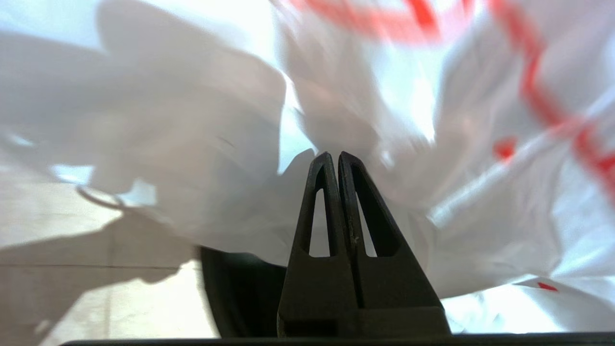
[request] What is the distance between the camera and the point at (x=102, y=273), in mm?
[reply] 407 millimeters
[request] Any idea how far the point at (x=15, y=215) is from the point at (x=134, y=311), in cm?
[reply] 18.8 centimeters
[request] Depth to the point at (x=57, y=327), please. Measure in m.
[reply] 0.403 meters
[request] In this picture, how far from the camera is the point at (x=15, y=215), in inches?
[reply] 14.9 inches
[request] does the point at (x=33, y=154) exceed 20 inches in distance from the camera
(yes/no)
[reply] no
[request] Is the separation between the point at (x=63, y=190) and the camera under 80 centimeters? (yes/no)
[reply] yes
